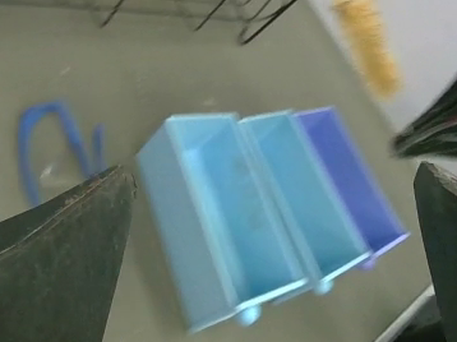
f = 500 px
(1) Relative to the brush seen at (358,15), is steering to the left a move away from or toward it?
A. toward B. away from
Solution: B. away from
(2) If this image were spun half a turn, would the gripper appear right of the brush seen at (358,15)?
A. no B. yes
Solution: B. yes
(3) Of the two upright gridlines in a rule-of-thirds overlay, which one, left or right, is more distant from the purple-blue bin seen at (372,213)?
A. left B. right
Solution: A. left
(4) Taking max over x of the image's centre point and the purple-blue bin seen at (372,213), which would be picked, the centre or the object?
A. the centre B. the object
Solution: B. the object
